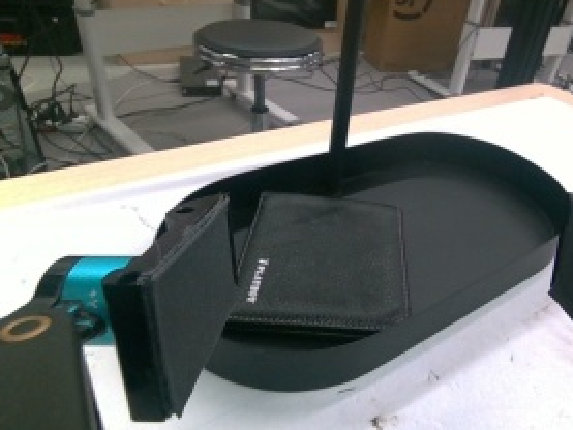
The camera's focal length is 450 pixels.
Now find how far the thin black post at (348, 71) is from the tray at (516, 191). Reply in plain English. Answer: The distance from the tray to the thin black post is 176 millimeters.
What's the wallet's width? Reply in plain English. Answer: The wallet is approximately 92 millimeters in width.
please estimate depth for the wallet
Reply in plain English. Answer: The estimated depth of the wallet from the camera is 261 millimeters.
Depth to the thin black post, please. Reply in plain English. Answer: The photo places the thin black post at a depth of 288 millimeters.
